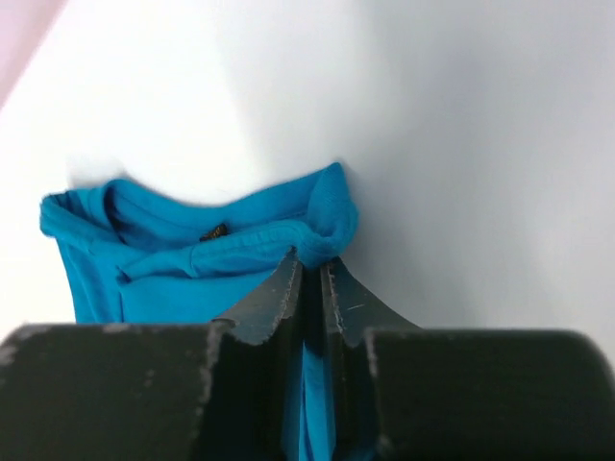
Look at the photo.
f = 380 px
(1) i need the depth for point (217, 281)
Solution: 21.3 cm.
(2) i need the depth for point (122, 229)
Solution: 25.4 cm.
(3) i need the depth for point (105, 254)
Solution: 24.9 cm.
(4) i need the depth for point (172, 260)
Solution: 22.8 cm.
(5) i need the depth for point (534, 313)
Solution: 14.9 cm.
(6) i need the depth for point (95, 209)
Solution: 25.4 cm.
